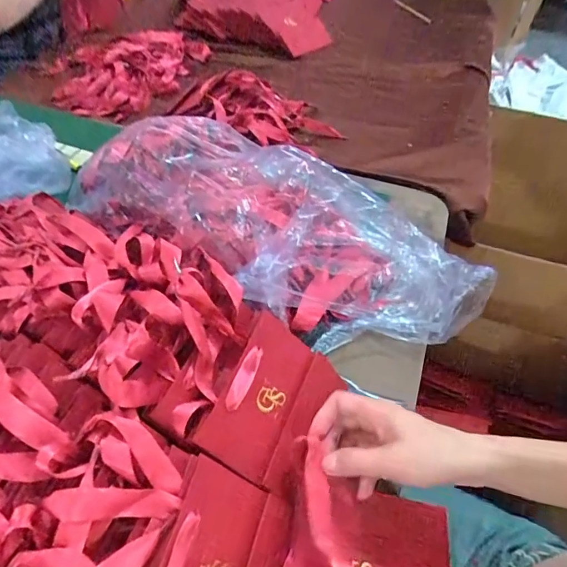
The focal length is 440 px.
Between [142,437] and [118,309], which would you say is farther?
[118,309]

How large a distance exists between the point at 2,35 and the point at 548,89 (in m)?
1.756

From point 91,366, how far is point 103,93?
0.703 metres

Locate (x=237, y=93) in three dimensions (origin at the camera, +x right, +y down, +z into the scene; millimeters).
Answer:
(-83, -345, 801)

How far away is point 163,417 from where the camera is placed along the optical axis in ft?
1.172

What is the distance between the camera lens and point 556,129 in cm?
93.9

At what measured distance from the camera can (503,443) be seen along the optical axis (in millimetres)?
345

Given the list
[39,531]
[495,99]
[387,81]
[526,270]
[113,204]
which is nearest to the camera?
[39,531]

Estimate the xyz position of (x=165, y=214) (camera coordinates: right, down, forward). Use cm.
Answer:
(-13.5, -7.9, 50.4)

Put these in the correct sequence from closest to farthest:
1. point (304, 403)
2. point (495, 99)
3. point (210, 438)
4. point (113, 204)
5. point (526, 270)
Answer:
point (210, 438), point (304, 403), point (113, 204), point (526, 270), point (495, 99)

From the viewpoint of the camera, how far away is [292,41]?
1.204m

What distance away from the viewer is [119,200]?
0.517 metres

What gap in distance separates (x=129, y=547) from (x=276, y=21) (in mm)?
1237

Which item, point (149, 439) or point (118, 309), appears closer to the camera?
point (149, 439)

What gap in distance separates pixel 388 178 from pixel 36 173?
504 mm

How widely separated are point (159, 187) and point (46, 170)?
205mm

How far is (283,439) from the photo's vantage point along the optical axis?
0.405 meters

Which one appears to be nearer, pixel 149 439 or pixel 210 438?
pixel 149 439

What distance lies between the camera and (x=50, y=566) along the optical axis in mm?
264

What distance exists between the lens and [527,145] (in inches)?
37.38

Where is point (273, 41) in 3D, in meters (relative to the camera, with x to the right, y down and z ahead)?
(-0.024, -0.557, 1.017)

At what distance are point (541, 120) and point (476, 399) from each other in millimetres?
599

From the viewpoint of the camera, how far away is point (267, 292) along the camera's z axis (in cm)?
44.4
